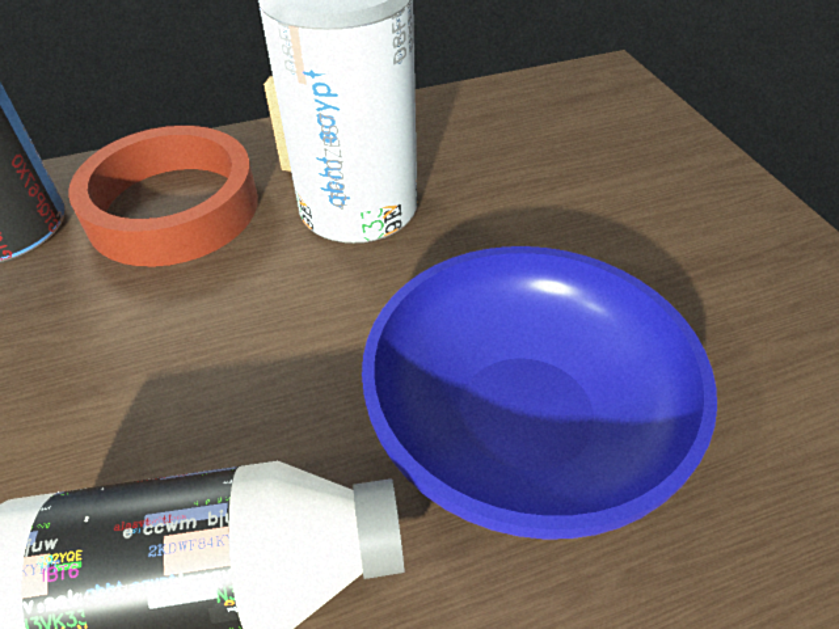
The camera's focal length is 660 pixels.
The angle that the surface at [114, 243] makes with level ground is 90 degrees.
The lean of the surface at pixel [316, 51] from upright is 0 degrees.
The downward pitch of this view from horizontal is 48 degrees.
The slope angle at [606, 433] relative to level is 21 degrees.
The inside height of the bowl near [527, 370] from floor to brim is 3.3 centimetres.
